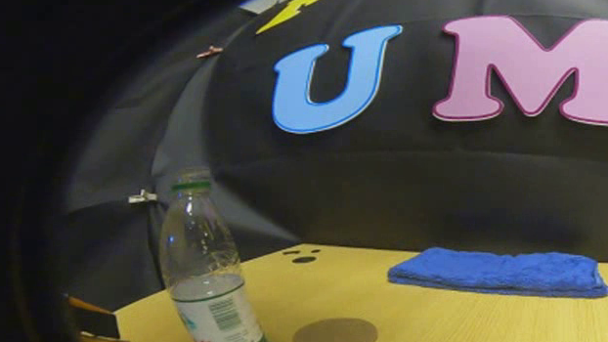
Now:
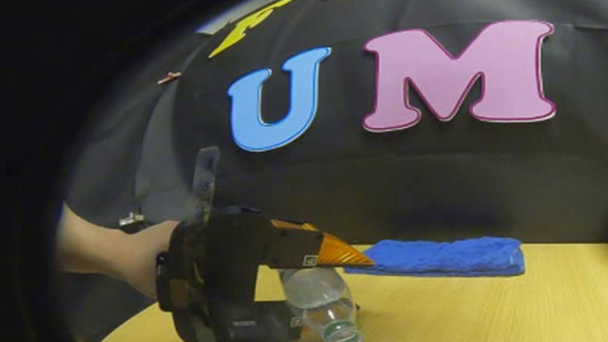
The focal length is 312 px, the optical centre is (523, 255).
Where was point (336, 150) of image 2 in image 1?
[395, 139]
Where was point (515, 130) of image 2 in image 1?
[604, 135]
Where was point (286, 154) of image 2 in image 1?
[335, 139]
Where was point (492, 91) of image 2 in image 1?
[585, 89]
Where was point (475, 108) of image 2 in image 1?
[566, 106]
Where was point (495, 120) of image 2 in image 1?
[586, 121]
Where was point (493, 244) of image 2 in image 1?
[567, 261]
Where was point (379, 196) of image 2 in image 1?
[441, 195]
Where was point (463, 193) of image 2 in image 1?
[540, 200]
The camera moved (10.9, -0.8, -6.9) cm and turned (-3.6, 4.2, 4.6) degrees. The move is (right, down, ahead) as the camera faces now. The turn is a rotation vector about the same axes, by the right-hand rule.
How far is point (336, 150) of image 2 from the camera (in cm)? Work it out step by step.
Same point in image 1: (395, 139)
Lens distortion: too large to triangulate
Depth by eye ≈ 59.3 cm
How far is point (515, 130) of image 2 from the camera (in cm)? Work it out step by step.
Same point in image 1: (604, 135)
Lens distortion: too large to triangulate
Depth by eye ≈ 59.1 cm
